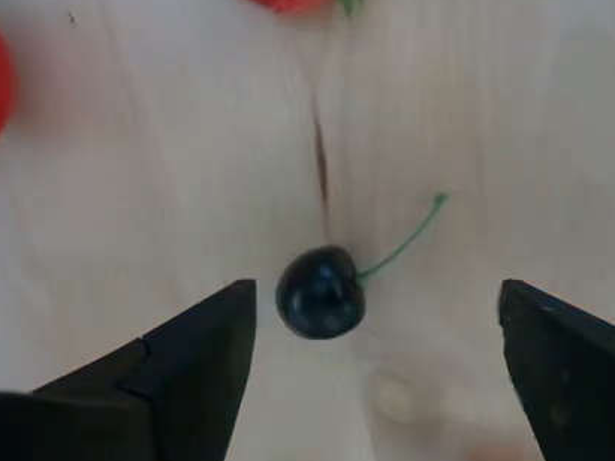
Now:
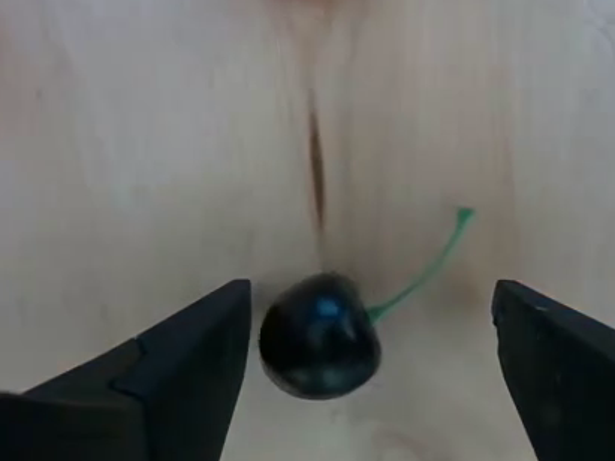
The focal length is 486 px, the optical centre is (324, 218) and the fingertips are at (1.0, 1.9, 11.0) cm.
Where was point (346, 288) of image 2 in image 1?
[340, 257]
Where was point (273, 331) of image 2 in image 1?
[284, 291]
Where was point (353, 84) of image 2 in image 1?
[348, 96]
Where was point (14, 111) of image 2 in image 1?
[105, 126]
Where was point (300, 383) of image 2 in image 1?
[305, 328]
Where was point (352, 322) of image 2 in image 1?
[341, 285]
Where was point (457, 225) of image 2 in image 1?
[435, 205]
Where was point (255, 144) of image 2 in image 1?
[273, 146]
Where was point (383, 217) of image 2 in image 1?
[376, 201]
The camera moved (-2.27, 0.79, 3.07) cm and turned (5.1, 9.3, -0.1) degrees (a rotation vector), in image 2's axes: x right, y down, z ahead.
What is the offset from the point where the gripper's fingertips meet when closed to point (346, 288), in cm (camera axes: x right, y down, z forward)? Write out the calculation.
Match in image 1: (340, 257)
Lens distortion: small
Corrected for the turn = (340, 257) rotated by (-5.1, -9.3, 0.1) degrees = (260, 302)
Shift in x = 260 - 346 = -86 px
Pixels from centre = 260 - 324 = -64 px
Depth = (focal length · move right - pixels from centre · move ahead) / shift = (486 · (-2.27) - (-64) · 3.07) / (-86) = (-1103.22 - (-196.48)) / (-86) = -906.74 / (-86) = 10.5 cm
Right of the camera = (x - centre x) · depth / focal length = (346 - 324) · 10.5 / 486 = 0.5 cm
Down from the camera = (y - centre y) · depth / focal length = (288 - 218) · 10.5 / 486 = 1.5 cm
Offset = (right, down, depth) - fingertips = (0.5, 1.5, 10.5) - (1.0, 1.9, 11.0) = (-0.5, -0.4, -0.5) cm
If I closed now, would that point be between the fingertips? yes
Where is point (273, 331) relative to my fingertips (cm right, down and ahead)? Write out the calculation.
Match in image 1: (284, 291)
Lens distortion: small
Corrected for the turn = (284, 291) rotated by (-5.1, -9.3, 0.1) degrees = (201, 339)
Shift in x = 201 - 273 = -72 px
Pixels from centre = 201 - 324 = -123 px
Depth = (focal length · move right - pixels from centre · move ahead) / shift = (486 · (-2.27) - (-123) · 3.07) / (-72) = (-1103.22 - (-377.61)) / (-72) = -725.61 / (-72) = 10.1 cm
Right of the camera = (x - centre x) · depth / focal length = (273 - 324) · 10.1 / 486 = -1.1 cm
Down from the camera = (y - centre y) · depth / focal length = (331 - 218) · 10.1 / 486 = 2.3 cm
Offset = (right, down, depth) - fingertips = (-1.1, 2.3, 10.1) - (1.0, 1.9, 11.0) = (-2.1, 0.4, -0.9) cm
If I closed now, would that point be between the fingertips? maybe
